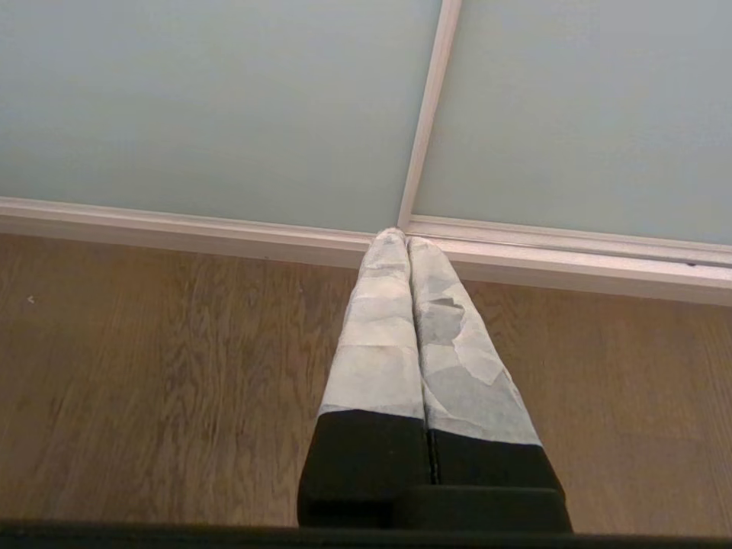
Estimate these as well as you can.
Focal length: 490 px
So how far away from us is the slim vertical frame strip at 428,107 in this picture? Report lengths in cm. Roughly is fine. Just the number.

50

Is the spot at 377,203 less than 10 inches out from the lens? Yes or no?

No.

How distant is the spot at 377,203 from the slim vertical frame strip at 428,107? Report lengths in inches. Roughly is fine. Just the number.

8

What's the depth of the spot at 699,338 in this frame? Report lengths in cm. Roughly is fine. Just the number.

80

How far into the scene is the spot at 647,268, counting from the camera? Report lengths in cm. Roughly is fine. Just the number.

75

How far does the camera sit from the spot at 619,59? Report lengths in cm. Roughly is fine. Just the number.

45

